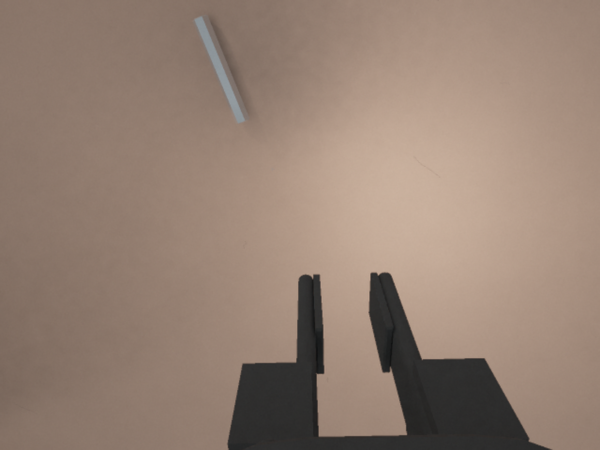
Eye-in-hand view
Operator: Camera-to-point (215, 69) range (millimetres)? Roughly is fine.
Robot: 192 mm
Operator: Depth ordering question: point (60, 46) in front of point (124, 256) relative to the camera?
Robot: Yes
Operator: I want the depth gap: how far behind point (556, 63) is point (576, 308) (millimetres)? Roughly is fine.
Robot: 58 mm
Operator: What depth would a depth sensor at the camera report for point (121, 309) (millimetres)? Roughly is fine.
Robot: 262 mm
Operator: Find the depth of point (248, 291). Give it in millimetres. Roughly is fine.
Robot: 253 mm
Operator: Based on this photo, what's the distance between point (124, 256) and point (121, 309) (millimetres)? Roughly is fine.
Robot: 42 mm
